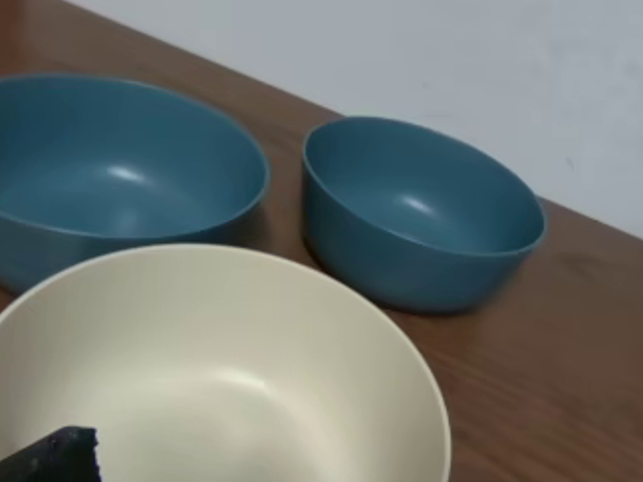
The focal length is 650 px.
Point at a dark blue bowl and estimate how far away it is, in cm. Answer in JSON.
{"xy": [423, 219], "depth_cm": 49.2}
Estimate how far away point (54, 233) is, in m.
0.28
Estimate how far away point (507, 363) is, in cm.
39.3
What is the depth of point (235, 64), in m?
0.63
